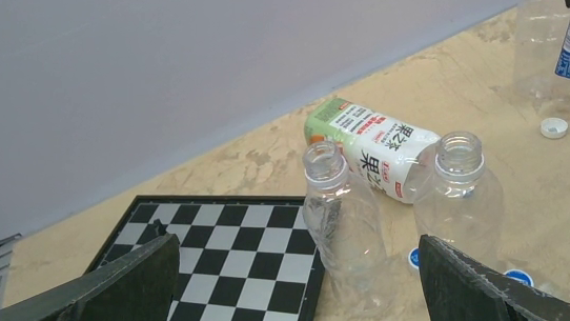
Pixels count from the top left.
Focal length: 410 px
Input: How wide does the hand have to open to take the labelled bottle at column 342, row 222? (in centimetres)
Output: 5.5 cm.
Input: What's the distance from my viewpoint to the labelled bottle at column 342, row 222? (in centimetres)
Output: 30.2 cm.
